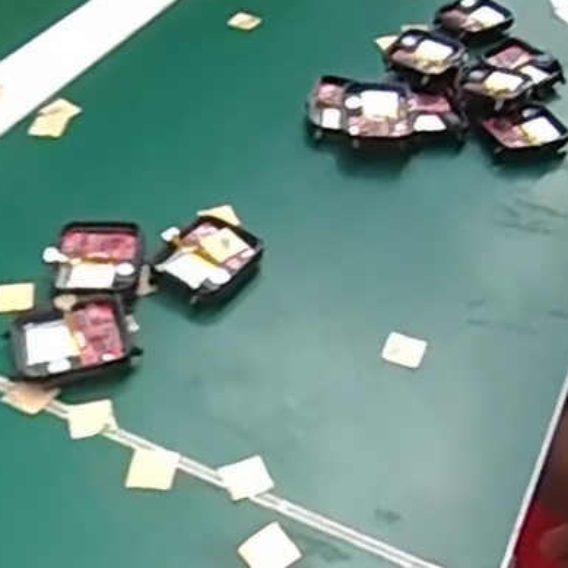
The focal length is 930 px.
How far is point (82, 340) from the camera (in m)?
0.357
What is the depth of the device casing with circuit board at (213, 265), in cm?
40.3
